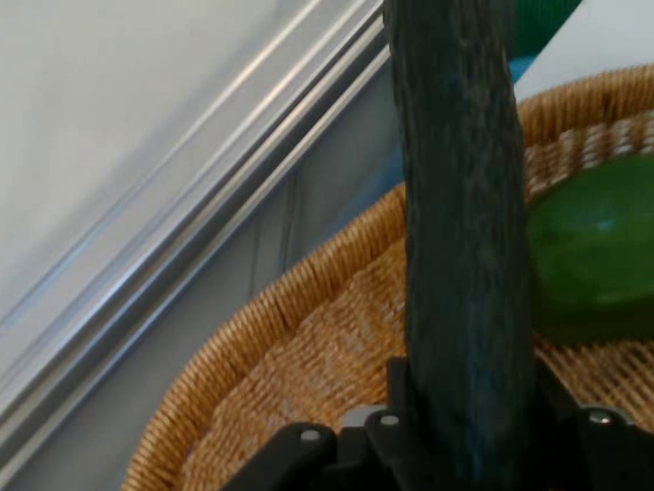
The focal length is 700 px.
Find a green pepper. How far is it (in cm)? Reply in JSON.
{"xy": [619, 232], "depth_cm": 28.0}
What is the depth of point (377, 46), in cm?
54.1
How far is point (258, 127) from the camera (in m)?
0.492
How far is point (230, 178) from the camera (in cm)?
49.1
